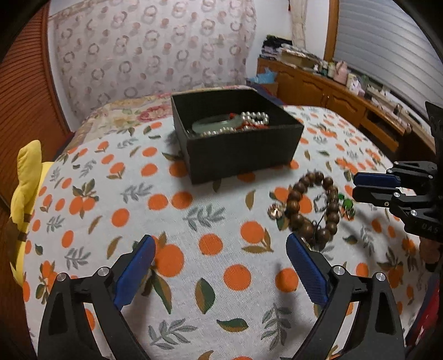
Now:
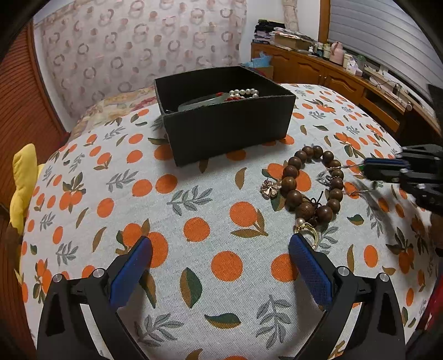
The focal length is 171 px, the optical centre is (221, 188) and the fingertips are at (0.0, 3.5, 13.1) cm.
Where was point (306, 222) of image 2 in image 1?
[307, 242]
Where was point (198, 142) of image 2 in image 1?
[215, 164]
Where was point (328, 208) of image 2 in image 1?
[327, 230]
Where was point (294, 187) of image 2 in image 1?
[297, 209]
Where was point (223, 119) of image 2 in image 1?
[239, 146]
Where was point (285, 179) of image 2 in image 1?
[290, 202]
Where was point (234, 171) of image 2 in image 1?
[245, 193]
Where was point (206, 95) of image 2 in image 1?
[218, 114]
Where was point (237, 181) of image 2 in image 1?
[247, 202]
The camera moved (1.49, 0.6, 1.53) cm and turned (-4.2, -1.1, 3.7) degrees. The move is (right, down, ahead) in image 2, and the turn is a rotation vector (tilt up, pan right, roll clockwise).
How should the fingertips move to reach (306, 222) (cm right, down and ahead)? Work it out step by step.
In image 1: (307, 242)
Lens distortion: too large to triangulate
Depth ≈ 11.8 cm
Right of the camera ≈ 6.6 cm
Down from the camera ≈ 2.6 cm
Offset = (right, down, depth) - fingertips = (6.6, 2.6, 11.8) - (0.0, 3.5, 13.1) = (6.6, -0.9, -1.3) cm
Is that point where the fingertips would close? no
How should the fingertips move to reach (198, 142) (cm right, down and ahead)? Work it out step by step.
In image 1: (215, 164)
Lens distortion: small
Without the rotation = (215, 164) rotated by (4.2, 1.1, -3.7) degrees = (216, 151)
Disparity in x = 216 - 198 = 18 px
Pixels from centre = 216 - 221 = -5 px
Depth = (focal length × move right - pixels from centre × move ahead) / disparity = (171 × 1.49 - (-5) × 1.53) / 18 = (254.79 - (-7.65)) / 18 = 262.44 / 18 = 14.6 cm
Right of the camera ≈ -2.0 cm
Down from the camera ≈ -4.1 cm
Offset = (right, down, depth) - fingertips = (-2.0, -4.1, 14.6) - (0.0, 3.5, 13.1) = (-2.0, -7.6, 1.5) cm
Is that point where the fingertips would close? no
